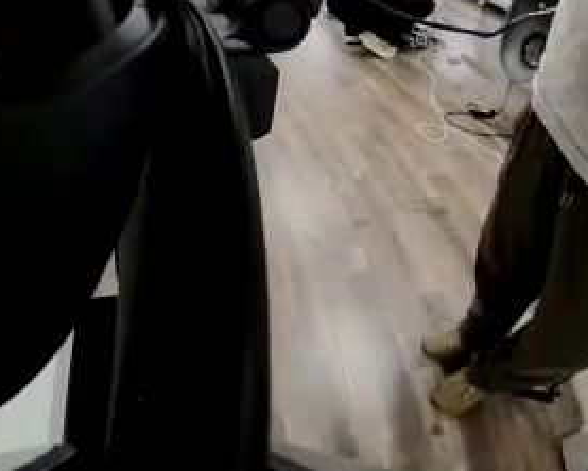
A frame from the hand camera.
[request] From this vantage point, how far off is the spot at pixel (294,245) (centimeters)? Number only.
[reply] 137.1
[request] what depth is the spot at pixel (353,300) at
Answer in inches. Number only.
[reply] 47.6
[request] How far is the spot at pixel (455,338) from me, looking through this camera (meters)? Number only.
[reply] 1.071
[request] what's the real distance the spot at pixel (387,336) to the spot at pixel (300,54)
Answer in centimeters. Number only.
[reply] 227.6
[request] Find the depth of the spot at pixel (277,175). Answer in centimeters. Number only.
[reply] 164.7
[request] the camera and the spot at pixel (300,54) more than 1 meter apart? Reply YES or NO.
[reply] YES
